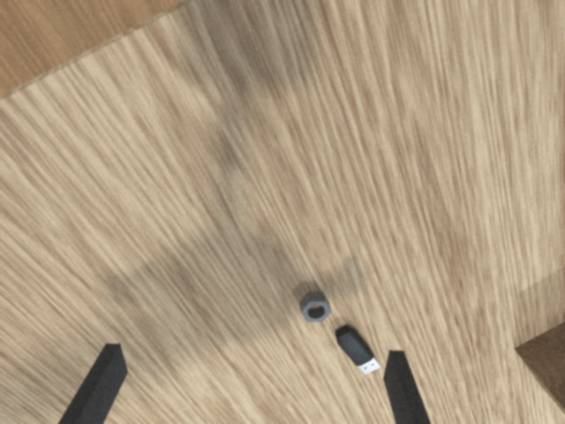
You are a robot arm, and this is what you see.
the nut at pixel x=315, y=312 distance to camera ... 20.4 cm
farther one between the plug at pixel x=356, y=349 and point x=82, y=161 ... the plug at pixel x=356, y=349
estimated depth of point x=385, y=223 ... 18.3 cm
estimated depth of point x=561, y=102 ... 16.0 cm
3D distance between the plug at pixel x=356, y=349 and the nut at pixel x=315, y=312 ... 3.9 cm
